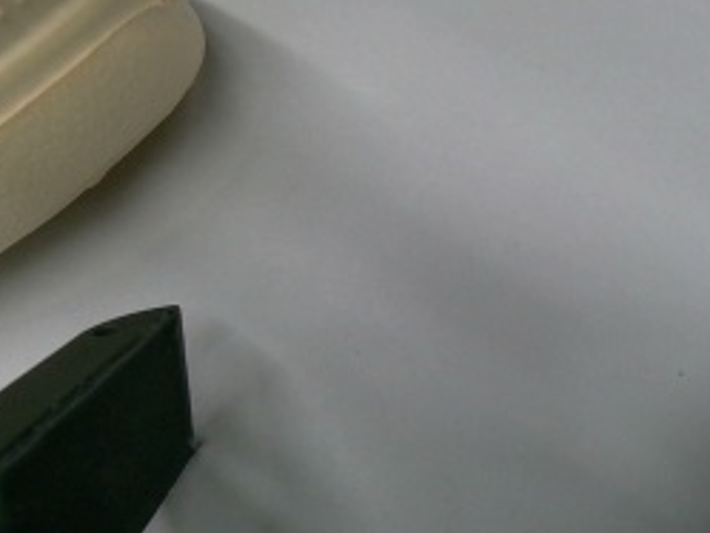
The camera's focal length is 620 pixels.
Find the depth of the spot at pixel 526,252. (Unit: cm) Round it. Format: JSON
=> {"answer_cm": 12}
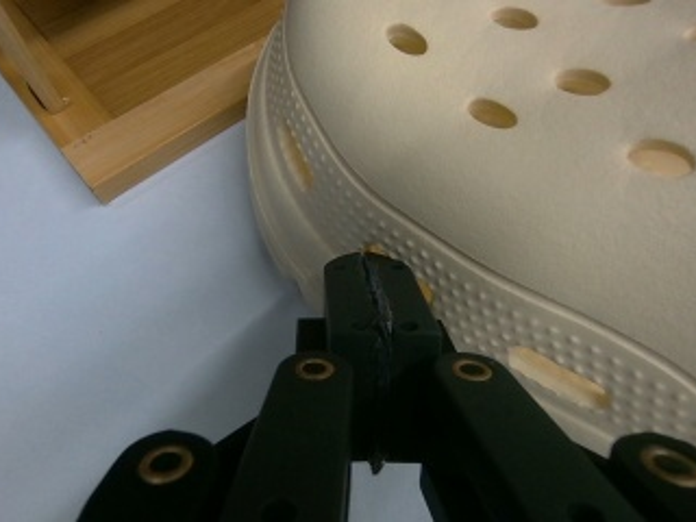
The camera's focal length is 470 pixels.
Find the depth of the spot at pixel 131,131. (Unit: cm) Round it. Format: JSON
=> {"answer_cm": 15}
